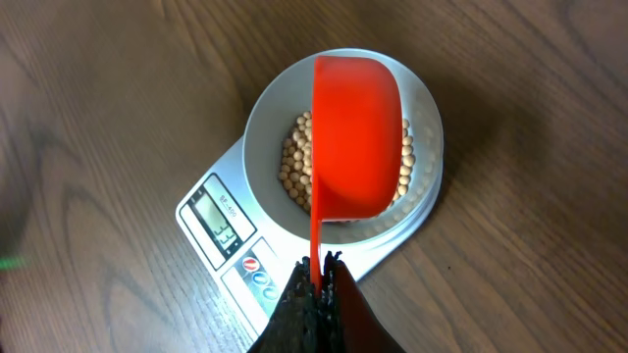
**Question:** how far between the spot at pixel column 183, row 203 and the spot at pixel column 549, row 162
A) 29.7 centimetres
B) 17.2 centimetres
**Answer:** A

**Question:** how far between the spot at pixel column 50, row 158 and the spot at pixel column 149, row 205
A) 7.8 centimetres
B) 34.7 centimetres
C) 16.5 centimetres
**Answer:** C

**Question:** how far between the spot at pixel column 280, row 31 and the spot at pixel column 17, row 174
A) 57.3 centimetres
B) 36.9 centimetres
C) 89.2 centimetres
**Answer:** B

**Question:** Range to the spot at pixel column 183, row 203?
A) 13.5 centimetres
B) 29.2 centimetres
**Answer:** B

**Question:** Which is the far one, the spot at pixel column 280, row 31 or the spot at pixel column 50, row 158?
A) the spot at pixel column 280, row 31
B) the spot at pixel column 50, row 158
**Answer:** B

